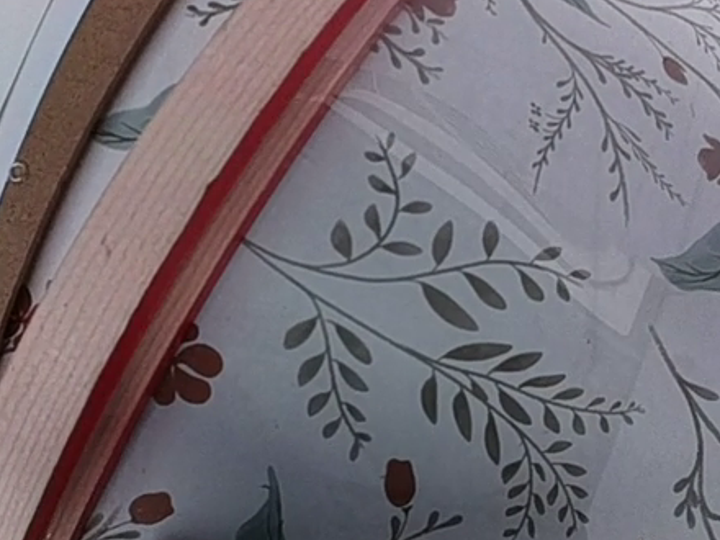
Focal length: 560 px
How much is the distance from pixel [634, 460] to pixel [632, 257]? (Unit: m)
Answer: approximately 0.044 meters
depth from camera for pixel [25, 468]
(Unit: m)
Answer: approximately 0.078 meters
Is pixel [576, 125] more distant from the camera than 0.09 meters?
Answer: yes
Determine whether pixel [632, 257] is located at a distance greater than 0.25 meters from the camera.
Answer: no
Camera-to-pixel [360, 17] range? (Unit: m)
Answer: approximately 0.103 meters
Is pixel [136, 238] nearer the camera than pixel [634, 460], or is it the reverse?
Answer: pixel [136, 238]
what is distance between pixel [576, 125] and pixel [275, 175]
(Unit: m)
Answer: approximately 0.065 meters
